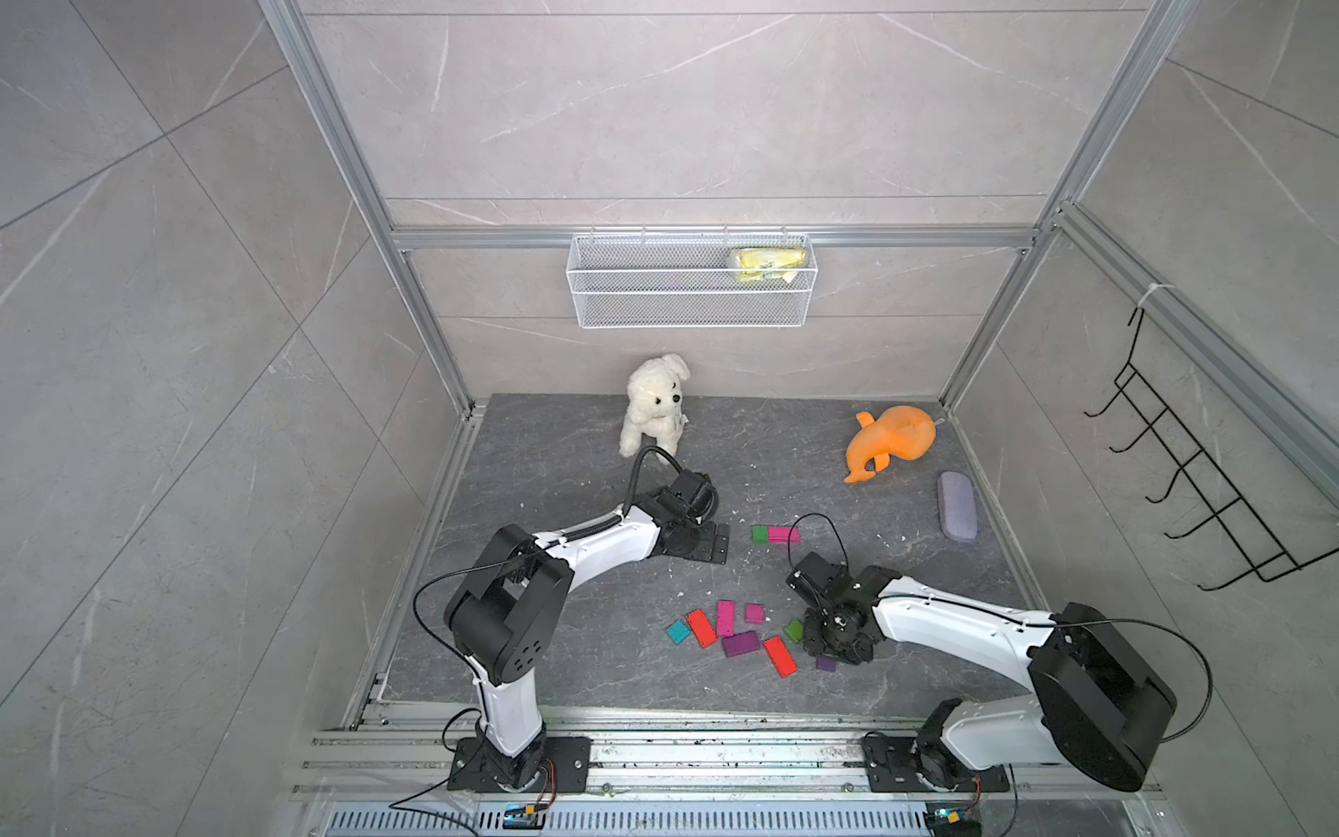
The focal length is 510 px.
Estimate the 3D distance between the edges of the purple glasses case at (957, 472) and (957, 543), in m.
0.161
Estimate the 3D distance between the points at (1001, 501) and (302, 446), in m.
1.314
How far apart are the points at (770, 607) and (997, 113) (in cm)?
88.8
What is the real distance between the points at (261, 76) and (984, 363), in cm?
136.6
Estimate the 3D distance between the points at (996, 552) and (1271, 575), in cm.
40.8
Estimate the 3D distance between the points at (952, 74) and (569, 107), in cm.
58.0
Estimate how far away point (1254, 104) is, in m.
0.612
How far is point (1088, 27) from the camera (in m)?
0.717
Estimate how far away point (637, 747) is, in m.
0.775
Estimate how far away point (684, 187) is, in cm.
87.9
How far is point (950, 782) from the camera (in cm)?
66.1
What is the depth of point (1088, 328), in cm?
86.6
